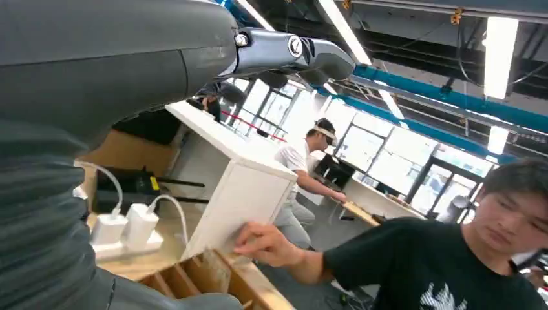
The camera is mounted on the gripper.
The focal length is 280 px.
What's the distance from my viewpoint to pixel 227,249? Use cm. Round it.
It's about 62 cm away.
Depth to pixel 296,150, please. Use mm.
Its depth is about 2204 mm.
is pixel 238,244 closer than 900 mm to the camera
yes
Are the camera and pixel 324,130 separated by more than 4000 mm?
no
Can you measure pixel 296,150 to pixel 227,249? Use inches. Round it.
Somewhere around 64 in.
